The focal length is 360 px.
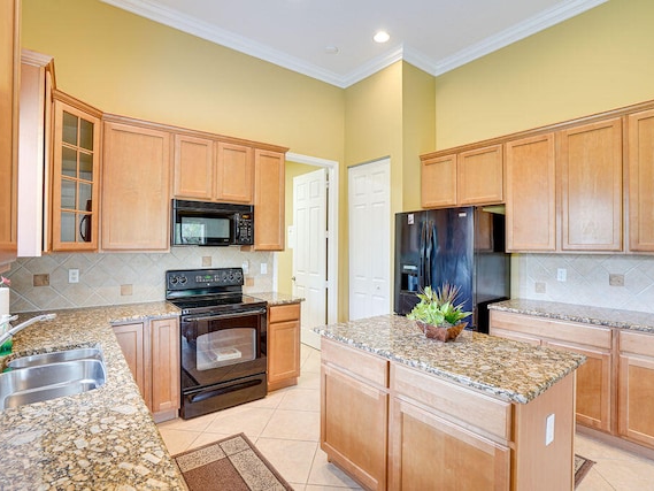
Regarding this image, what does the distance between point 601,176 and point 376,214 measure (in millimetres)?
2070

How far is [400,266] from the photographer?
3.56 m

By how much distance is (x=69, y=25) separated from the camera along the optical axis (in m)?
2.87

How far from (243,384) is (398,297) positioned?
5.47ft

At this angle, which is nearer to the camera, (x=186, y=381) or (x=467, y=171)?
(x=186, y=381)

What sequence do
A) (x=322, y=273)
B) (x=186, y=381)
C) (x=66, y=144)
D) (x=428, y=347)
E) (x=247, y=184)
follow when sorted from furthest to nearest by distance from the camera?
1. (x=322, y=273)
2. (x=247, y=184)
3. (x=186, y=381)
4. (x=66, y=144)
5. (x=428, y=347)

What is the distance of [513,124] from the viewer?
3543 mm

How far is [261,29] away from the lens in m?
3.49

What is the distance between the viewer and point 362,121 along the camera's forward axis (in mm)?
4254

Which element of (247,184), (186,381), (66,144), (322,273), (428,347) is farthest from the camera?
(322,273)

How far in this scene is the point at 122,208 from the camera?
2.79 metres

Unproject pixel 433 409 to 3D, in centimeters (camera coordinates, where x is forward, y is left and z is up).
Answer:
(155, -47, -72)

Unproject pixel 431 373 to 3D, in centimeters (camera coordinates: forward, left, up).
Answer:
(154, -46, -56)

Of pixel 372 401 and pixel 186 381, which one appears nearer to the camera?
pixel 372 401

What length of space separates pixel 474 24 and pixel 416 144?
121cm

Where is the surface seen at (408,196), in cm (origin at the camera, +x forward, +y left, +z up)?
(382, -88, 53)

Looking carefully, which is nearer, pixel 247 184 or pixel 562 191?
pixel 562 191

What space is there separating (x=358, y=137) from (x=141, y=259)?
2716mm

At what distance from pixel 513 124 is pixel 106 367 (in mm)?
3865

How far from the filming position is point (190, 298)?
3.29 metres

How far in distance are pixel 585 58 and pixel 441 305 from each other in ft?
9.10

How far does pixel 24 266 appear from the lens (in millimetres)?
2663

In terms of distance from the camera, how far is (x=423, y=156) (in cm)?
390
